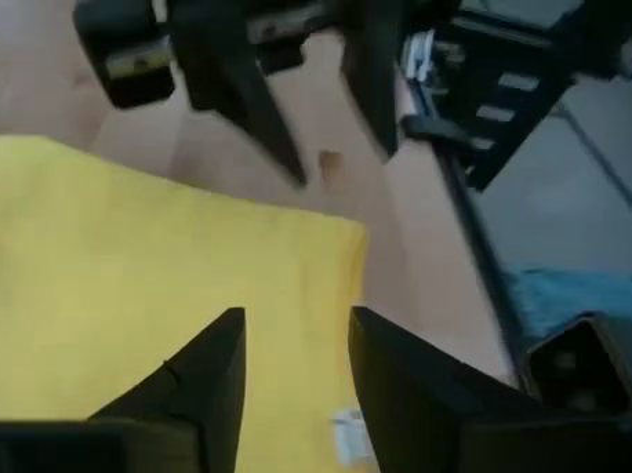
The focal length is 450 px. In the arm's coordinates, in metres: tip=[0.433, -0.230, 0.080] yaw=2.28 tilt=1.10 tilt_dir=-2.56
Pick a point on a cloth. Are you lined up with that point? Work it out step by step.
Cloth: at (90, 276)
Where the gripper would land if lowered vertically: (232, 445)
Gap right in the image ≈ -0.069 m
Gap up in the image ≈ 0.070 m
Image right, in the arm's axes = (cos(yaw), sin(yaw)) = (cos(2.28), sin(2.28)) = (-0.651, 0.759)
Image up, in the arm's axes = (-sin(yaw), cos(yaw)) = (-0.759, -0.651)
Move = gap right × image right + gap up × image up = -0.069 × (-0.651, 0.759) + 0.070 × (-0.759, -0.651) = (-0.008, -0.098) m
New position = tip + move = (0.433, -0.230) + (-0.008, -0.098) = (0.425, -0.328) m
Length of the move = √((-0.008)² + (-0.098)²) = 0.098 m
Lined up (within 0.02 m)? 0.098 ≥ 0.02, so no
